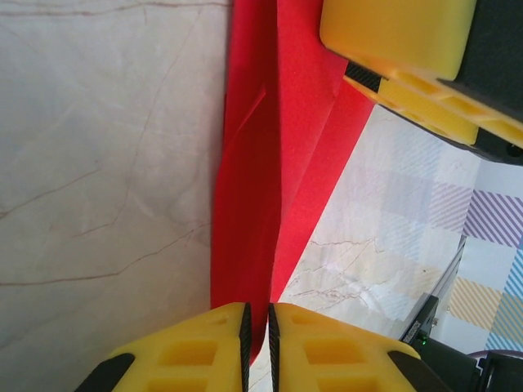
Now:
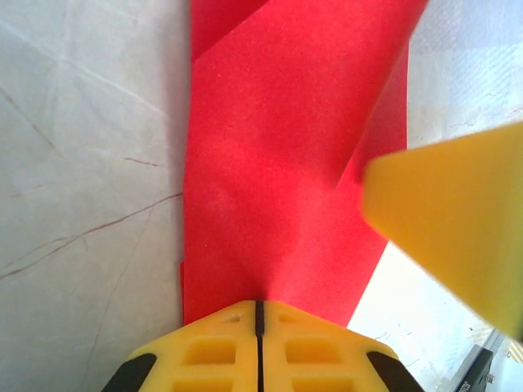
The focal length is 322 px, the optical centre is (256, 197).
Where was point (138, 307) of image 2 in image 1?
[181, 108]
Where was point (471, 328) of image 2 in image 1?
[424, 270]
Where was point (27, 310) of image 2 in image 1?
[92, 62]
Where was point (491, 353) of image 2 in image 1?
[437, 299]
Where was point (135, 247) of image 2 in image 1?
[184, 42]
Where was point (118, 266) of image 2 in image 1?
[170, 55]
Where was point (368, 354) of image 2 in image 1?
on the gripper
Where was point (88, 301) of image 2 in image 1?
[142, 80]
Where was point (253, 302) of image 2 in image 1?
on the gripper
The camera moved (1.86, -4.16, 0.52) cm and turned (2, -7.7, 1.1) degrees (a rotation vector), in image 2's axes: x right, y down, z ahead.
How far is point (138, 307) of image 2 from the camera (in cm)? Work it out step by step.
Same point in image 1: (181, 108)
Lens distortion: small
With the camera's turn undone = (181, 108) rotated by (-2, 7.7, -1.1) degrees = (224, 123)
Disparity in y = 123 − 307 = -184 px
Pixels from centre = 123 − 197 = -74 px
Depth = (focal length × move down − pixels from centre × move ahead) ÷ disparity = (322 × (-4.16) − (-74) × 0.52) ÷ (-184) = (-1339.52 − (-38.48)) ÷ (-184) = -1301.04 ÷ (-184) = 7.1 cm
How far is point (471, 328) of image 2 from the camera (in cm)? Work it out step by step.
Same point in image 1: (424, 270)
Lens distortion: small
With the camera's turn undone = (424, 270) rotated by (-2, 7.7, -1.1) degrees = (487, 285)
Disparity in y = 285 − 328 = -43 px
Pixels from centre = 285 − 197 = 88 px
Depth = (focal length × move down − pixels from centre × move ahead) ÷ disparity = (322 × (-4.16) − 88 × 0.52) ÷ (-43) = (-1339.52 − 45.76) ÷ (-43) = -1385.28 ÷ (-43) = 32.2 cm
